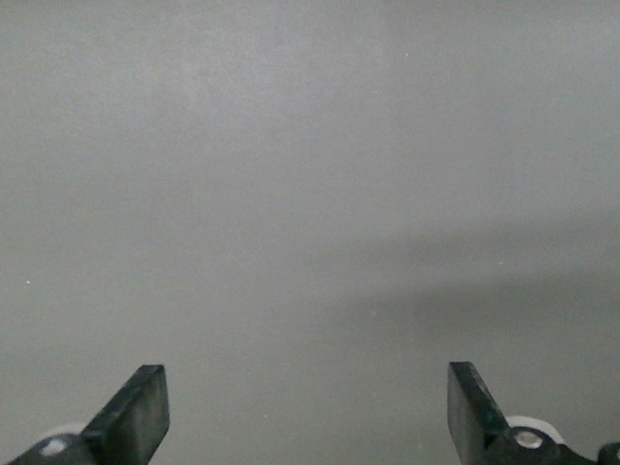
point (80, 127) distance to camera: 21.1 in
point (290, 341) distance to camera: 22.7 in
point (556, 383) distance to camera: 22.5 in
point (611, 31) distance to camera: 19.2 in
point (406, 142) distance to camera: 20.6 in
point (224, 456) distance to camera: 24.0 in
